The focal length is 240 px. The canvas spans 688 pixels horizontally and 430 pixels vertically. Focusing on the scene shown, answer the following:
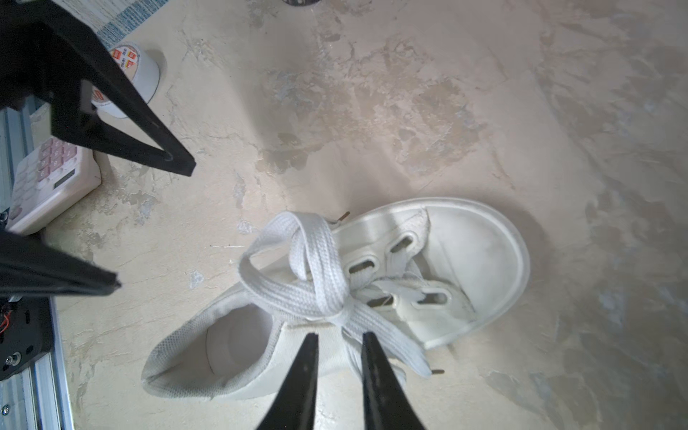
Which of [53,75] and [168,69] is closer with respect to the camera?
[53,75]

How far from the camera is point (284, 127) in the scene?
0.26 metres

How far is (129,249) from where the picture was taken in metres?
0.27

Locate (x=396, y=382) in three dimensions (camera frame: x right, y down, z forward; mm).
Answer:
(16, 47, 71)

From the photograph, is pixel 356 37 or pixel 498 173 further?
pixel 356 37

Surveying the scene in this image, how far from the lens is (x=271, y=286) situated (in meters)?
0.13

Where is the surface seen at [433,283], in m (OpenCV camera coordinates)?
(0.056, 0.041, 0.147)

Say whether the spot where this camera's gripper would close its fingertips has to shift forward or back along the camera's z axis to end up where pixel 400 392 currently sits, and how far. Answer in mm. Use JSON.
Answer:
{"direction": "back", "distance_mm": 29}

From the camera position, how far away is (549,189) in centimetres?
19.0

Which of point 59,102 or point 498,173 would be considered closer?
point 59,102

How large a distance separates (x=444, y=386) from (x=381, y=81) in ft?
0.84

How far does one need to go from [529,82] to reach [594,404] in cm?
23.0

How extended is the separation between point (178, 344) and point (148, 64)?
0.34 metres

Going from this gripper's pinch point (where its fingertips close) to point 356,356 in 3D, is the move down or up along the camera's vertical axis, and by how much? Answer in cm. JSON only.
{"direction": "down", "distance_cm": 2.7}

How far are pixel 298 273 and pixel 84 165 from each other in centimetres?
33.5

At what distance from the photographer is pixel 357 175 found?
0.23 m

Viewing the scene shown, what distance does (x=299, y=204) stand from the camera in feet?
0.78

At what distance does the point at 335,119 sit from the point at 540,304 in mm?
225

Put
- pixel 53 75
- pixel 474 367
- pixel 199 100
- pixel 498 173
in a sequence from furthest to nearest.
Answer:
pixel 199 100 → pixel 498 173 → pixel 474 367 → pixel 53 75

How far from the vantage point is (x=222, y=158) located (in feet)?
0.89

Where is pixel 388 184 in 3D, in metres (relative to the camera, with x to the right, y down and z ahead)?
(0.044, -0.023, 0.220)

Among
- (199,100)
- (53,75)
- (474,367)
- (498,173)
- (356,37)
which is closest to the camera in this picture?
(53,75)

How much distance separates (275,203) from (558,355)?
0.822 ft

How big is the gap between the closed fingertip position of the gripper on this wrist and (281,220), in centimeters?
7.3

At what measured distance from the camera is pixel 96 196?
303mm

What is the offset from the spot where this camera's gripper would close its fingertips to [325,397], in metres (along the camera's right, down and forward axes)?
(-0.011, 0.090, 0.101)

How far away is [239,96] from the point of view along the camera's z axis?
28.4cm
